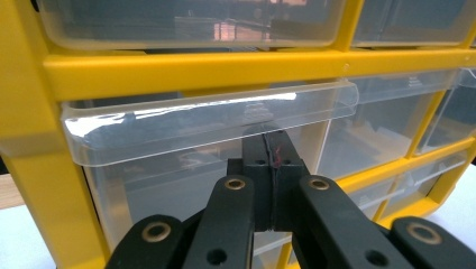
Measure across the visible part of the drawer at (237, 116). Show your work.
Actual size ≈ 9.9 cm
Edges: (86, 176), (320, 84)
Size in the image = √((320 - 86)² + (176 - 84)²) = 251 px
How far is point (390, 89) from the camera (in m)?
0.140
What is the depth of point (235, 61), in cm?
9.0
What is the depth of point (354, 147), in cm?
17.0
